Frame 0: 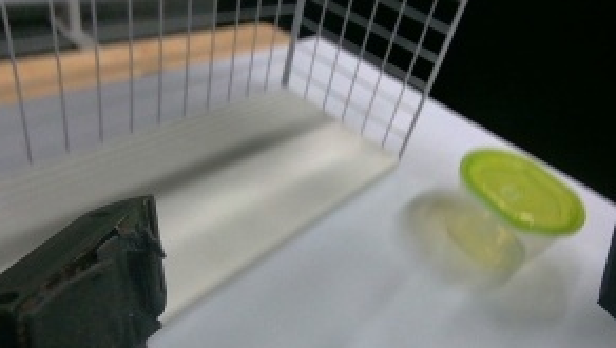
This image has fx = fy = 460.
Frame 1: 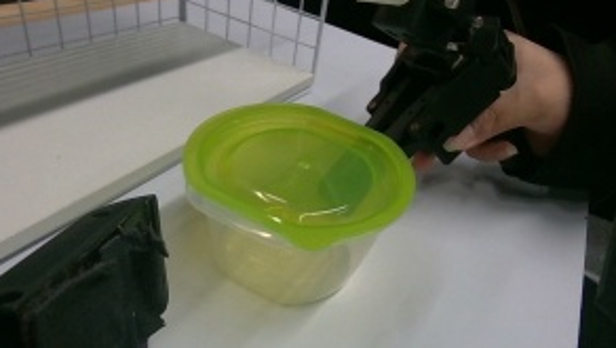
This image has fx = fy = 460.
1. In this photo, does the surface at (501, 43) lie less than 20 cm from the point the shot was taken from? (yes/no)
No
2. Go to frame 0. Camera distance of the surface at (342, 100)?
51.3 cm
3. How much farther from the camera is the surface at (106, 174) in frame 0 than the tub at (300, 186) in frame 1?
8.9 cm
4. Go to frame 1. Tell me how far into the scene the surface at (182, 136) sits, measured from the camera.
29.8 cm
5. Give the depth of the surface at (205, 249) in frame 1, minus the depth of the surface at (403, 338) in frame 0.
-5.0 cm
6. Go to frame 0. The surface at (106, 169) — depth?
32.9 cm
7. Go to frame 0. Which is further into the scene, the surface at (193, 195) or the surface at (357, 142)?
The surface at (357, 142)
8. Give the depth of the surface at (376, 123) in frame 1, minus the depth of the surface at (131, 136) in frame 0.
-8.4 cm
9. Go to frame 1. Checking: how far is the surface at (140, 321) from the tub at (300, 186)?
15.3 cm
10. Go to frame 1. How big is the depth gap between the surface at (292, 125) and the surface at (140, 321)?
15.8 cm
